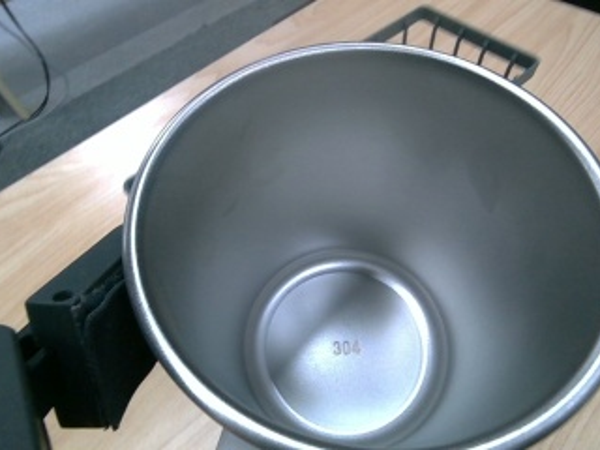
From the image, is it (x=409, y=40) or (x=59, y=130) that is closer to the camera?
(x=409, y=40)

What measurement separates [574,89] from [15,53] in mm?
1881

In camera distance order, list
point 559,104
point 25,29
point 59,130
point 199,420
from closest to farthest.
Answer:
point 199,420 < point 559,104 < point 59,130 < point 25,29

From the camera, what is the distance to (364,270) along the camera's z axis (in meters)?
0.114

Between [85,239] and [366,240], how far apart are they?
26.8 centimetres

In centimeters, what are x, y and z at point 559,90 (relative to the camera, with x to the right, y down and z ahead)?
(24.1, -12.4, 36.4)

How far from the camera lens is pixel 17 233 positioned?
31.9cm

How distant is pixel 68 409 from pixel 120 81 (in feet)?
5.222

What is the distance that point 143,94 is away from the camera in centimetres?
139.4

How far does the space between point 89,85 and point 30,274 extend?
1.376 meters

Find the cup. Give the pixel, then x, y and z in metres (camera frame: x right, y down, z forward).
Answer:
[377, 254], at (0.022, 0.008, 0.113)

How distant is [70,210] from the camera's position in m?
0.328

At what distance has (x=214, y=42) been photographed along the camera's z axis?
1537mm

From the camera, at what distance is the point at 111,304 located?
0.228 ft

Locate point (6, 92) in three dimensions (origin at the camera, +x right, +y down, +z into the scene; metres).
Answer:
(-0.953, -0.430, 1.344)

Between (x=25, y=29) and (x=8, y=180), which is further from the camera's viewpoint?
(x=25, y=29)

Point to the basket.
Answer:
(467, 42)

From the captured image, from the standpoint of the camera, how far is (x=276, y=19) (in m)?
1.596

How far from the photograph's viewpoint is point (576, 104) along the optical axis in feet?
1.161
